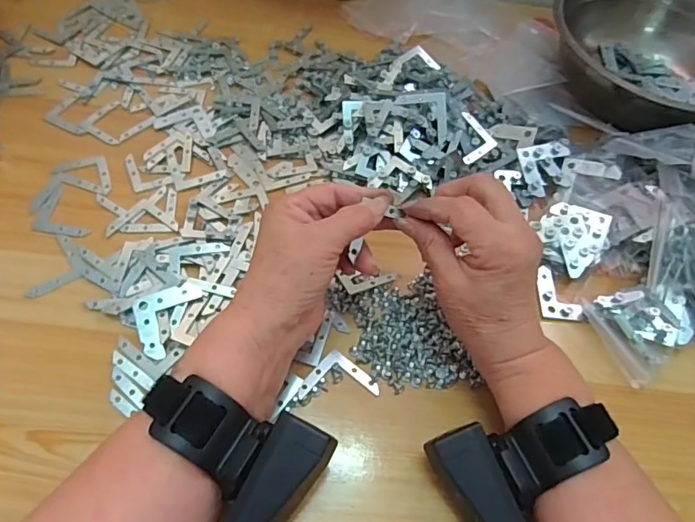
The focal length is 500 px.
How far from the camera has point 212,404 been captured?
10.07 inches

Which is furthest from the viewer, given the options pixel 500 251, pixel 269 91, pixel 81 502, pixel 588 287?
pixel 269 91

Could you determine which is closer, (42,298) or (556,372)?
(556,372)

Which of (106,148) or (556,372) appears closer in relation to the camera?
(556,372)

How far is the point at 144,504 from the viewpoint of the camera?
0.24 m

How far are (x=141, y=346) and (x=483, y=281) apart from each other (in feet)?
0.74

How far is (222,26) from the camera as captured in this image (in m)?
0.55

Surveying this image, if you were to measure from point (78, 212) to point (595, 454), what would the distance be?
392 millimetres

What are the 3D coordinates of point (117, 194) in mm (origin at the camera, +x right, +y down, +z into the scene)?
(-187, -54, 408)

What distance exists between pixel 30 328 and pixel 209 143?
202 millimetres

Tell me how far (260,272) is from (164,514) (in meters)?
0.13

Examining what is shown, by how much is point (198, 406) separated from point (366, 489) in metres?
0.12

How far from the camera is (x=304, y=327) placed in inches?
11.76

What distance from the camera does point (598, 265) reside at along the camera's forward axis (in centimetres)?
39.9

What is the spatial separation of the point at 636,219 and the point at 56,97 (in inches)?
20.43

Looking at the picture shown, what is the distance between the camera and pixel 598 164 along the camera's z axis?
16.89 inches

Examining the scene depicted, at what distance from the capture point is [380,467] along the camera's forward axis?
1.021 feet

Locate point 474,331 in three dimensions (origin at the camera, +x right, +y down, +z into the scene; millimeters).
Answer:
(74, 41, 296)

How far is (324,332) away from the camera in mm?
351

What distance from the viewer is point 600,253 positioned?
400 millimetres

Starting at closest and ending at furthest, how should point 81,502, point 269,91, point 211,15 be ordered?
point 81,502, point 269,91, point 211,15

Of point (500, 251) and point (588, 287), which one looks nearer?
point (500, 251)

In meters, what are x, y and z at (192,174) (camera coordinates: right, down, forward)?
(-0.131, -0.073, 0.424)
